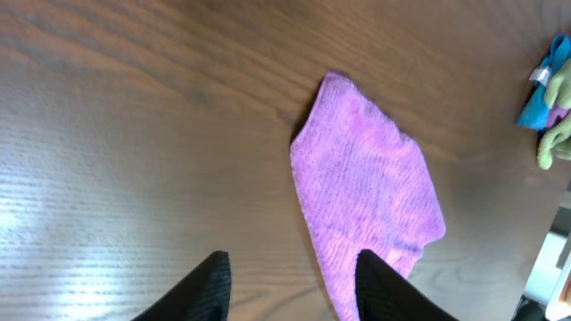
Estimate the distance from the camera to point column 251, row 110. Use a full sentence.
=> Along the camera's viewing axis, point column 251, row 110 is 248 mm out.
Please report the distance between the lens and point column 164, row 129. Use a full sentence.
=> Point column 164, row 129 has a depth from the camera of 218 mm.
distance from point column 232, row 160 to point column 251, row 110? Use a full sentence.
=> The vector from point column 232, row 160 to point column 251, row 110 has a length of 47 mm.
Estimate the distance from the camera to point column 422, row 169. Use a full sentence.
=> By my estimate, point column 422, row 169 is 379 mm from the camera.
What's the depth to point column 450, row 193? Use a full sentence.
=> The z-distance from the camera to point column 450, row 193 is 447 mm.
